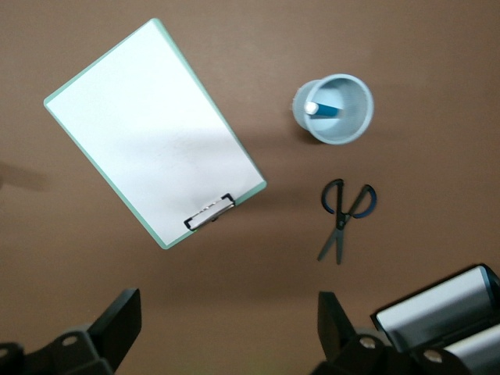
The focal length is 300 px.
[request] Gripper-to-blue marker alignment offset, please.
[reply] Just 90 mm right and 133 mm up.
[request] How deep is the blue marker relative to the fingertips, in the gripper's pointing direction?
[reply] It's 227 mm.
